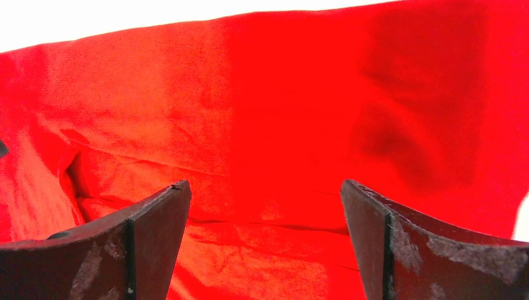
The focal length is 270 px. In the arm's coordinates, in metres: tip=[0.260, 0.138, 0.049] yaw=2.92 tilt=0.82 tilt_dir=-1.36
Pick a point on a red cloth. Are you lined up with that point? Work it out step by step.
Red cloth: at (265, 105)
Going straight down, the gripper lands at: (292, 170)
Error right in the image ~ -0.019 m
Error up in the image ~ 0.045 m
Image right, in the arm's axes = (cos(yaw), sin(yaw)) = (cos(2.92), sin(2.92)) = (-0.976, 0.220)
Image up, in the arm's axes = (-sin(yaw), cos(yaw)) = (-0.220, -0.976)
Move = error right * image right + error up * image up = -0.019 * (-0.976, 0.220) + 0.045 * (-0.220, -0.976) = (0.009, -0.048) m
Goal = tip + move = (0.260, 0.138) + (0.009, -0.048) = (0.269, 0.090) m
Distance to move = sqrt(0.009**2 + (-0.048)**2) = 0.049 m
Lined up (within 0.02 m)? 0.049 >= 0.02, so no
